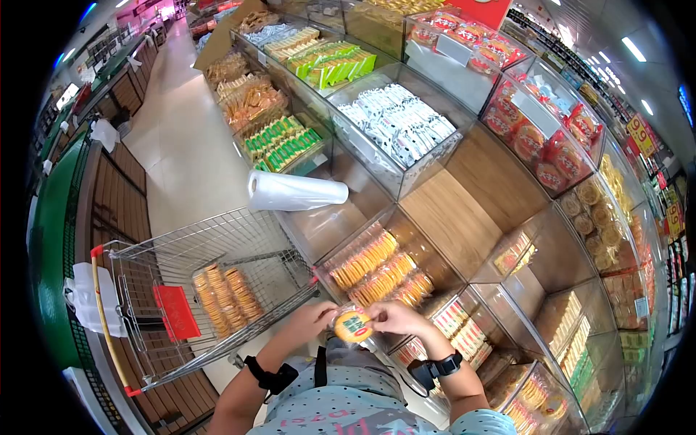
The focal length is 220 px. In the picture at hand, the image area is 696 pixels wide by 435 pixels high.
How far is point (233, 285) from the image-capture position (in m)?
0.762

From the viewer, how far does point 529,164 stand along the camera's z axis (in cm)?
45.4

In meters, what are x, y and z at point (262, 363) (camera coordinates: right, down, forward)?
(-0.163, 0.245, 0.271)

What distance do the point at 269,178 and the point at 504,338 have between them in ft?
2.939

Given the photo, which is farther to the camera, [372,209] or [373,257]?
[372,209]

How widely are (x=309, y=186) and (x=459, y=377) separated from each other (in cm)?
62.7

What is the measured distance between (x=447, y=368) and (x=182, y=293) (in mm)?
916

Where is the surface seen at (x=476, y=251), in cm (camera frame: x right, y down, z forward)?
(33.3, 11.8, 59.3)

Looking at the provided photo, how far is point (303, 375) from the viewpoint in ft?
1.151

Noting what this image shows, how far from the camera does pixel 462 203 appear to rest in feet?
2.164

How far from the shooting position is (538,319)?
1.616 ft

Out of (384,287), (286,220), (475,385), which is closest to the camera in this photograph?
(475,385)

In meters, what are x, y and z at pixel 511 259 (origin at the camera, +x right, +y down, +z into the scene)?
(0.432, 0.139, 0.538)

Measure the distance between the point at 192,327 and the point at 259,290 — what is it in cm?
34.5

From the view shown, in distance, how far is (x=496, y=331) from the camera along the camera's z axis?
0.578 metres

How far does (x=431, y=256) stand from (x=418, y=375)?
0.463 m

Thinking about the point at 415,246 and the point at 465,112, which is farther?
the point at 415,246

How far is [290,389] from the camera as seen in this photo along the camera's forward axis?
0.316 m

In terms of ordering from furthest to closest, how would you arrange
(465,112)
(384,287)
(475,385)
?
(384,287)
(465,112)
(475,385)

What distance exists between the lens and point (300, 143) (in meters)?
0.744

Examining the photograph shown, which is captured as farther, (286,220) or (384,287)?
(286,220)

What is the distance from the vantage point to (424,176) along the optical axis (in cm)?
67.9

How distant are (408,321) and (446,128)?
0.509 metres
